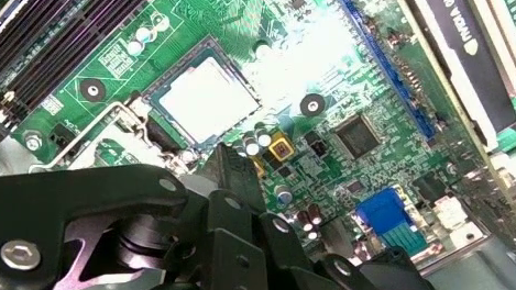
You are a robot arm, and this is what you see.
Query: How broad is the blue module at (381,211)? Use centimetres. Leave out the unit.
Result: 1.9
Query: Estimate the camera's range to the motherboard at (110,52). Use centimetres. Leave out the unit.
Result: 19.9
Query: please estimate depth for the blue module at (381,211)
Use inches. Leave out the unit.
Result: 9.2
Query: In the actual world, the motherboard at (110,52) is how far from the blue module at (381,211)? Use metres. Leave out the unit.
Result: 0.161
